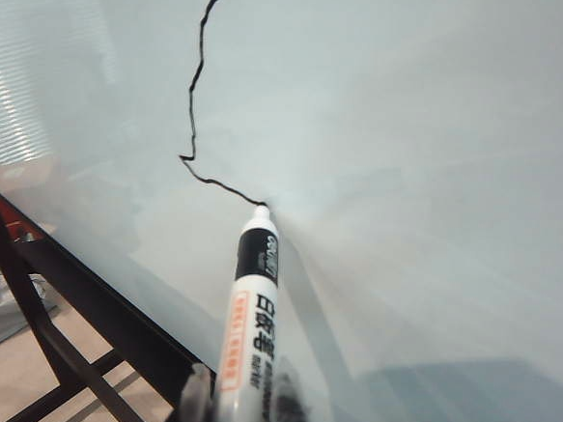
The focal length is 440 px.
Quick one: the pen at (x=254, y=308) or pixel (x=297, y=101), which is farther out from the camera?
(A) pixel (x=297, y=101) (B) the pen at (x=254, y=308)
(A)
Depth estimate for pixel (x=28, y=350), please.
(A) 343.4 cm (B) 156.6 cm
(B)
What distance separates the pen at (x=254, y=308) from pixel (x=74, y=55)?
(A) 10.9 cm (B) 44.0 cm (C) 5.5 cm (D) 22.0 cm
(D)
Which is nearer to the camera, would you say: pixel (x=204, y=42) or pixel (x=74, y=55)?
(A) pixel (x=74, y=55) (B) pixel (x=204, y=42)
(B)
What's the distance from my viewpoint to pixel (x=506, y=333)?
(A) 8.3 cm (B) 13.4 cm
(B)
quick q: pixel (x=417, y=395) farther from cam than pixel (x=558, y=409)?
(A) Yes (B) No
(A)
